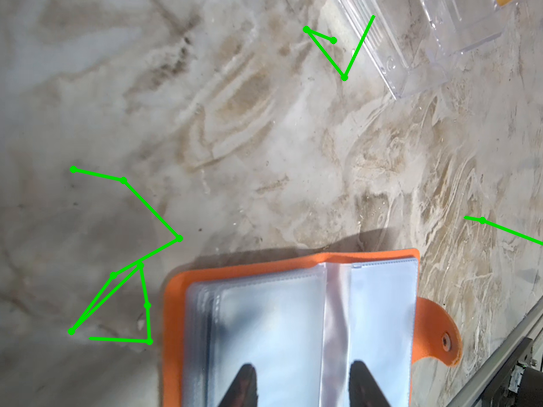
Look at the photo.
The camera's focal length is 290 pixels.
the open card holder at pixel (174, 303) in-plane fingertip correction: Left by 4.5 centimeters; up by 1.6 centimeters
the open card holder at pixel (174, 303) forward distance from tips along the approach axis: 1.9 centimeters
